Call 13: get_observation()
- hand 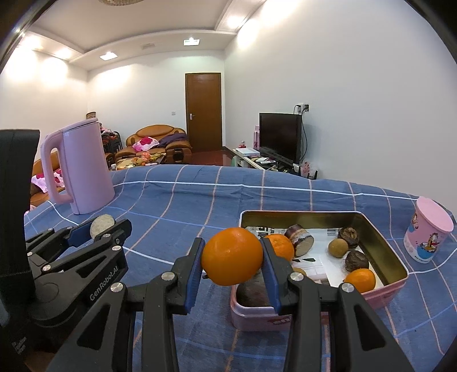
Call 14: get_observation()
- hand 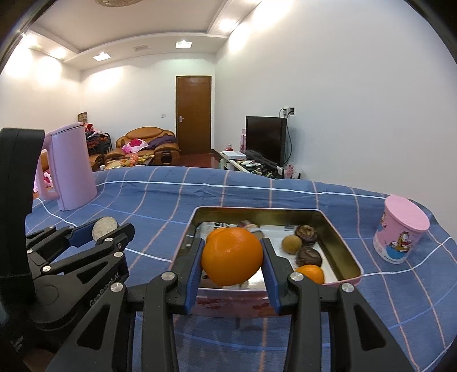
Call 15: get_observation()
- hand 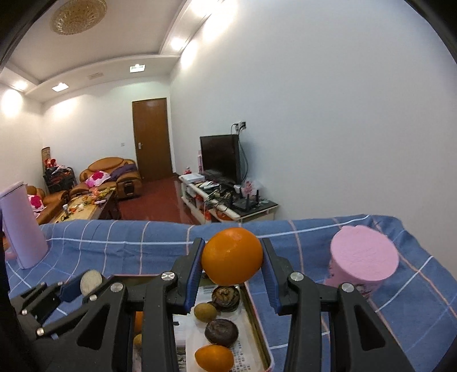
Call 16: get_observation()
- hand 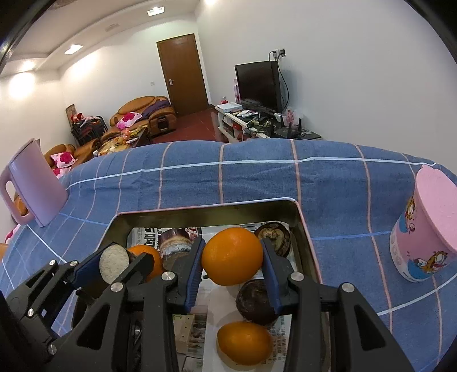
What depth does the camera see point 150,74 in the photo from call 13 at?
310 cm
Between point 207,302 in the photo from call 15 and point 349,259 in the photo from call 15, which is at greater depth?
Point 207,302 in the photo from call 15
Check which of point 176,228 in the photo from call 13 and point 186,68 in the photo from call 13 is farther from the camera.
Point 186,68 in the photo from call 13
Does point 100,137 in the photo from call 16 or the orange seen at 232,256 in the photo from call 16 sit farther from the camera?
Point 100,137 in the photo from call 16
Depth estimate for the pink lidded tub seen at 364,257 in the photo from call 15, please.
16 cm
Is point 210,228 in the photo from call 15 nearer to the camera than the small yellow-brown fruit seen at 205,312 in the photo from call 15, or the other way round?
The small yellow-brown fruit seen at 205,312 in the photo from call 15
